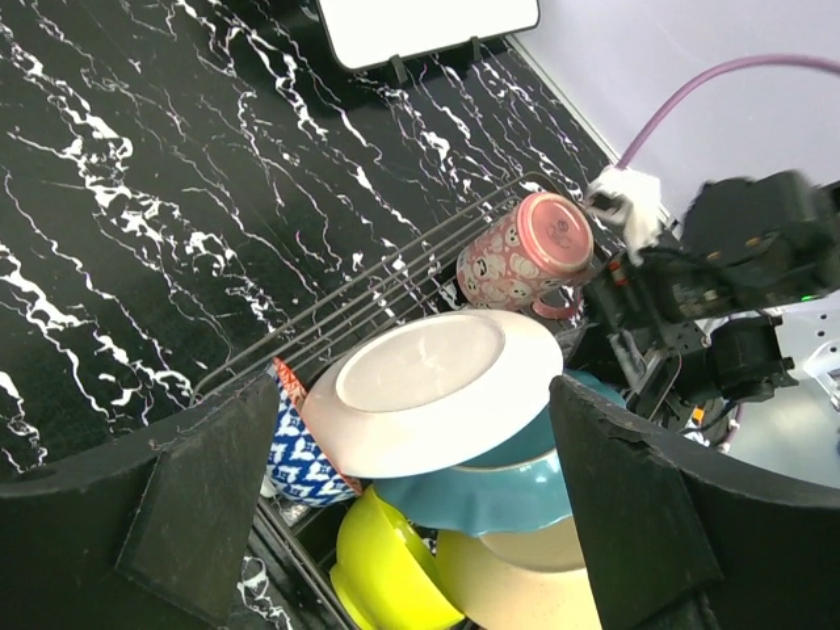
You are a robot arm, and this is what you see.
Relative to the fingertips, the closer of the yellow-green bowl at pixel <386, 580> and the cup at pixel <534, 250> is the yellow-green bowl.
Compared with the jaws, the small patterned bowl at pixel <302, 473> is off to the left.
Along where the gripper points, the separation between its tips and the small patterned bowl at pixel <302, 473> is 52 mm.
